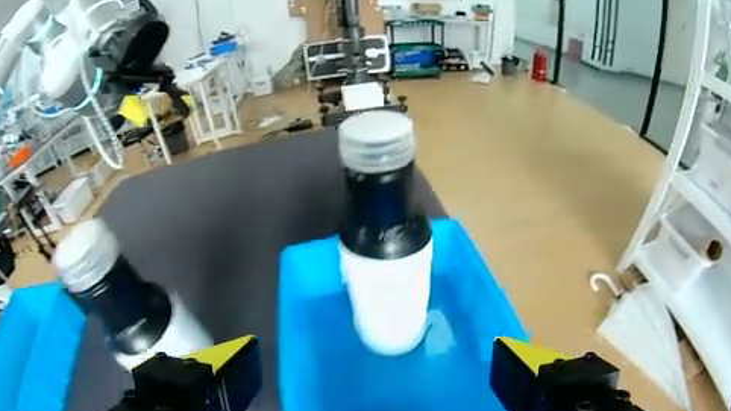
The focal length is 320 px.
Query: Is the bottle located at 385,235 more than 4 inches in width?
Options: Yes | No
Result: No
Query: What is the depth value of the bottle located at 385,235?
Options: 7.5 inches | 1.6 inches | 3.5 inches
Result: 7.5 inches
